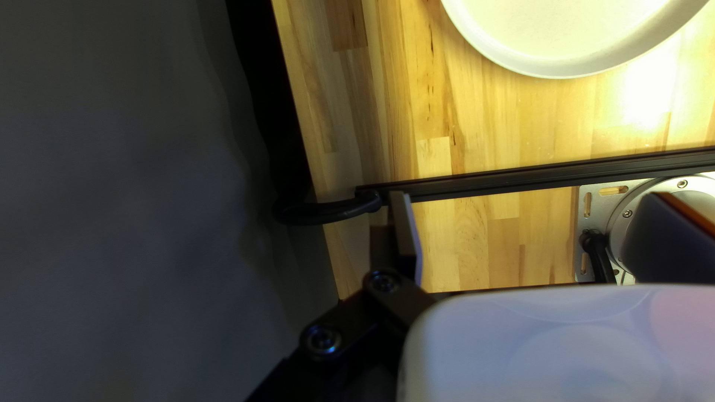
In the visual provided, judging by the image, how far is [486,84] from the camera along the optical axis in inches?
15.02

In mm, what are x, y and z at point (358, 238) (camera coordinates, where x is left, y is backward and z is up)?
(-1, -471, -33)

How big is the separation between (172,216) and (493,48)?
13.16 inches

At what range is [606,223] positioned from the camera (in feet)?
1.406

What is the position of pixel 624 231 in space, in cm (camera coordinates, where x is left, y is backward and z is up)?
(-29.0, -42.7, -2.3)

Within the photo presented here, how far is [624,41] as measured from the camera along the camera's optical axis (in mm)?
349

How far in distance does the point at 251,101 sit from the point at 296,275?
0.262 meters

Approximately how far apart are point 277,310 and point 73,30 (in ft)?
1.250

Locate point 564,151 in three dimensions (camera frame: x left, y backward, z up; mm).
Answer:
(-212, -402, 60)

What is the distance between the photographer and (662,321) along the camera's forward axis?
2.78 inches

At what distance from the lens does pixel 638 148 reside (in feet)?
1.295

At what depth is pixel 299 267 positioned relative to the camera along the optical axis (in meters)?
0.613

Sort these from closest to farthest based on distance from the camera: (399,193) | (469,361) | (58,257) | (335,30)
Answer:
(469,361) < (399,193) < (58,257) < (335,30)

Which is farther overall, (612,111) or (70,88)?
(612,111)

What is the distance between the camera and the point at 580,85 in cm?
37.4

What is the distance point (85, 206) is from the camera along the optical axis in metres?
0.282

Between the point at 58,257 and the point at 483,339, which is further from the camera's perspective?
the point at 58,257

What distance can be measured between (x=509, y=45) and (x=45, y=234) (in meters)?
0.393

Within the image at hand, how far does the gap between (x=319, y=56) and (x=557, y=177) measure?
270mm

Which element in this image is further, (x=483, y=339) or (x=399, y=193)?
(x=399, y=193)

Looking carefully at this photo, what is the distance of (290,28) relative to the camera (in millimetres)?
376

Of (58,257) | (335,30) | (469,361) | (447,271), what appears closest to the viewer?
(469,361)

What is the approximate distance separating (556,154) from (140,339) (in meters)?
0.420
